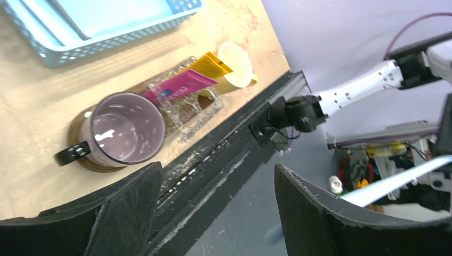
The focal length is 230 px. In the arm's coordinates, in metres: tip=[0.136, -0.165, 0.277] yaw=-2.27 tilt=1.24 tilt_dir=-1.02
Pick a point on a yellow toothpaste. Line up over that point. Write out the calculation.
Yellow toothpaste: pixel (210, 64)
Going straight down, the gripper lands at: (100, 181)
Error right in the picture ≈ 0.071 m
Error up in the picture ≈ 0.151 m
Picture right, in the arm's axes = (cos(yaw), sin(yaw)) = (cos(-2.27), sin(-2.27)) = (-0.644, -0.765)
Picture up, in the arm's axes = (-sin(yaw), cos(yaw)) = (0.765, -0.644)
Move = error right · picture right + error up · picture up = 0.071 · (-0.644, -0.765) + 0.151 · (0.765, -0.644) = (0.070, -0.152) m
Goal = tip + move = (0.136, -0.165) + (0.070, -0.152) = (0.206, -0.317) m
Length of the move = √(0.070² + (-0.152)²) = 0.167 m
Lined up before moving (within 0.02 m)? 0.167 ≥ 0.02, so no
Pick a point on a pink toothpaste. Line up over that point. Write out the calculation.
Pink toothpaste: pixel (184, 85)
Going straight down, the gripper lands at: (100, 181)
Error right in the picture ≈ 0.045 m
Error up in the picture ≈ 0.117 m
Picture right, in the arm's axes = (cos(yaw), sin(yaw)) = (cos(-2.27), sin(-2.27)) = (-0.644, -0.765)
Picture up, in the arm's axes = (-sin(yaw), cos(yaw)) = (0.765, -0.644)
Move = error right · picture right + error up · picture up = 0.045 · (-0.644, -0.765) + 0.117 · (0.765, -0.644) = (0.061, -0.110) m
Goal = tip + move = (0.136, -0.165) + (0.061, -0.110) = (0.197, -0.275) m
Length of the move = √(0.061² + (-0.110)²) = 0.126 m
Lined up before moving (within 0.02 m)? 0.126 ≥ 0.02, so no
